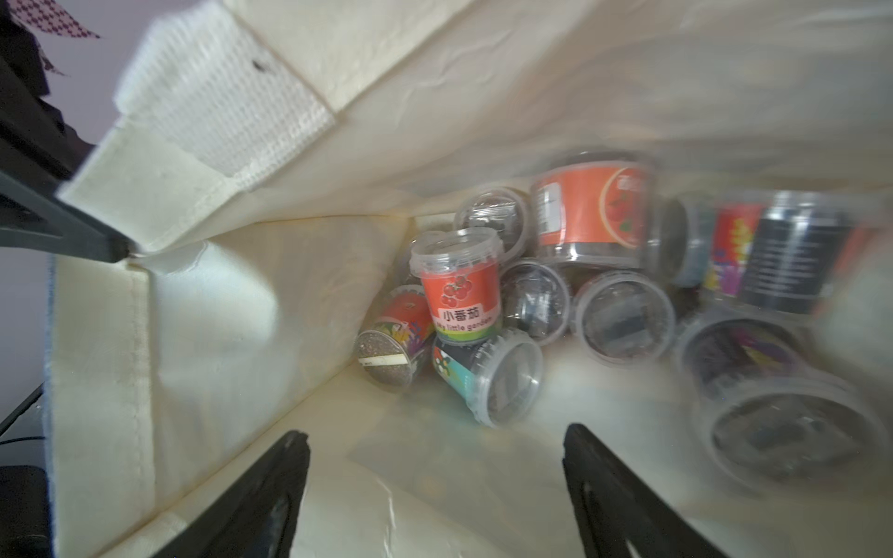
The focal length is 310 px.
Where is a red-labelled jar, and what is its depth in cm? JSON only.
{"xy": [454, 262], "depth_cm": 20.9}
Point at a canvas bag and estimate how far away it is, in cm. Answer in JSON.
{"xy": [311, 124], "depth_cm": 8.5}
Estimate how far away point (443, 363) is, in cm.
23.2
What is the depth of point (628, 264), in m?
0.21
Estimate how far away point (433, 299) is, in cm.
22.4
